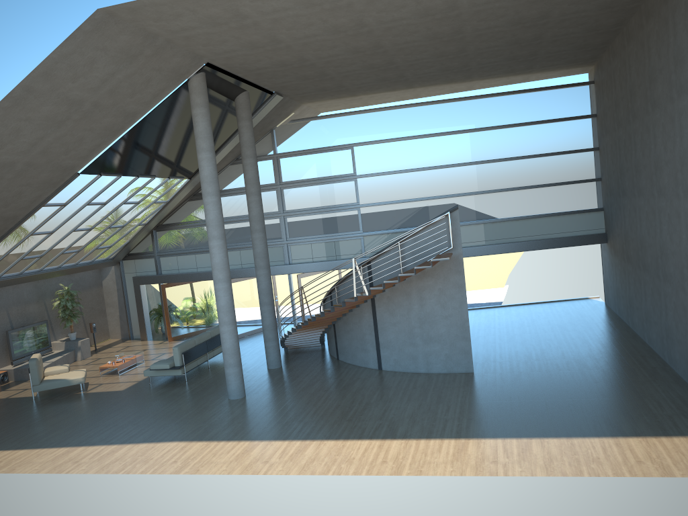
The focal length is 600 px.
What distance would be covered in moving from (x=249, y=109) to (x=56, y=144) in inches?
186

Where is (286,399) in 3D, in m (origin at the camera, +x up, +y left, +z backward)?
(-2.96, 1.20, -12.45)

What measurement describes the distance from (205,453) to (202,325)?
1152cm

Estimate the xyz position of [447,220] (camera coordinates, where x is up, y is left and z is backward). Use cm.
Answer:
(81, -219, -1268)

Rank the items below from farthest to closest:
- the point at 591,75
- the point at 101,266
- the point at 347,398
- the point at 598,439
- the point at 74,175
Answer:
the point at 101,266 → the point at 591,75 → the point at 74,175 → the point at 347,398 → the point at 598,439

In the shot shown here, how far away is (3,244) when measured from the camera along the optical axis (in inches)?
559

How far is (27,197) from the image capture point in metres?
12.8

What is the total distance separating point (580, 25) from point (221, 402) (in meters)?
11.1

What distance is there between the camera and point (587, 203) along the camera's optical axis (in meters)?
17.8

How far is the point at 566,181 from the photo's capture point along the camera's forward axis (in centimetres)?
1763

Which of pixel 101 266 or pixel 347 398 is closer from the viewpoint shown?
pixel 347 398

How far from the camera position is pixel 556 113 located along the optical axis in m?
17.6

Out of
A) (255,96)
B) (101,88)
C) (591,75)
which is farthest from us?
(591,75)

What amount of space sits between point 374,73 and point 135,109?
6.01 metres

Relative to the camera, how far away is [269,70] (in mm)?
13589

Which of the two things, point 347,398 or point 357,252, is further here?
point 357,252

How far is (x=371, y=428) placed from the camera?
33.8 ft

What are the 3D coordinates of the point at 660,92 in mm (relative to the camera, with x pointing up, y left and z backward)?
(3040, -5803, -10938)

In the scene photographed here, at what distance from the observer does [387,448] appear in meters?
9.38

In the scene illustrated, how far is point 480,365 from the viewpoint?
43.8ft

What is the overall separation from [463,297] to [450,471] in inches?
198

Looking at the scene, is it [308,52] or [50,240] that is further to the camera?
[50,240]

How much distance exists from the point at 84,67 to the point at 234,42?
2.72 meters
